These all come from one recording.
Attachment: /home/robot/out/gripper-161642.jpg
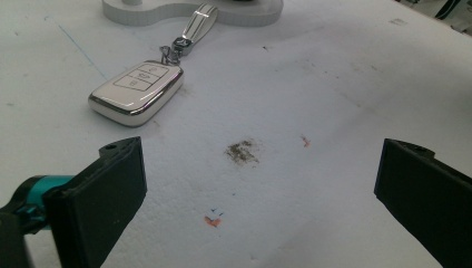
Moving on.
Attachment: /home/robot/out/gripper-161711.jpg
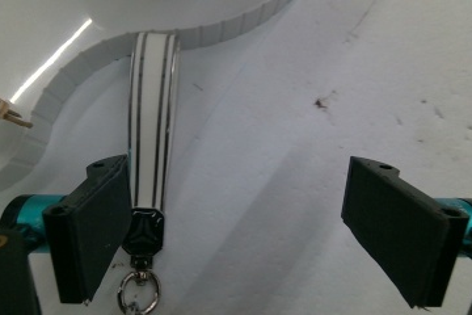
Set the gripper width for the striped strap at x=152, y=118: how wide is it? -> approx. 1.6cm
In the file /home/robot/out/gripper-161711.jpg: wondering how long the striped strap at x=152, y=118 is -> approx. 7.3cm
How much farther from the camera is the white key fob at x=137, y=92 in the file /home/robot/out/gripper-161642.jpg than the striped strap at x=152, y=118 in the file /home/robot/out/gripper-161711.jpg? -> 5.4cm
